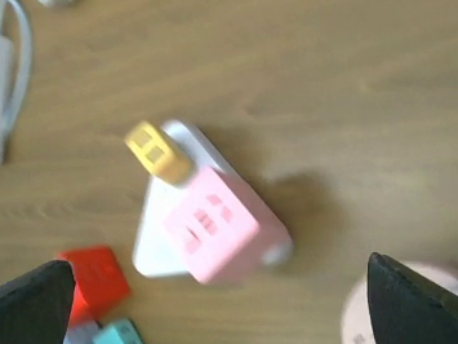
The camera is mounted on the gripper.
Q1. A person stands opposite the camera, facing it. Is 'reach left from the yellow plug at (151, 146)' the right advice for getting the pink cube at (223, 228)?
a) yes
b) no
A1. a

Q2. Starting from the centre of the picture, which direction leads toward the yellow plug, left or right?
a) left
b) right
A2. a

